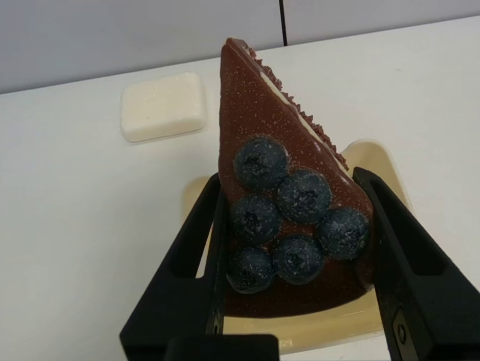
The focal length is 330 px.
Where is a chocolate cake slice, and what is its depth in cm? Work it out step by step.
Position in the image: (285, 204)
Opposite edges: (220, 179), (347, 172)
Apparent span = sqrt((347 - 220)^2 + (179 - 172)^2) = 127 px
Real span: about 4.4 cm
Distance = focal length * real span / apparent span = 330 * 4.4 / 127 = 11.4 cm
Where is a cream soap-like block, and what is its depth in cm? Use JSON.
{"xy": [163, 105], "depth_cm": 34.1}
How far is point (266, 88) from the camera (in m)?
0.112
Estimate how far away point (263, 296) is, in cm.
11.6
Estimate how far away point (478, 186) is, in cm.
29.6
